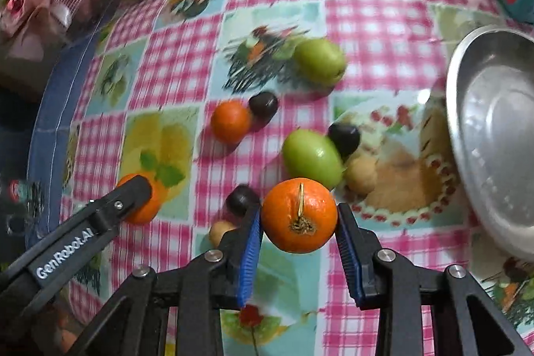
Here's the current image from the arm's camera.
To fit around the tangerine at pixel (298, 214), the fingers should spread 35 millimeters.
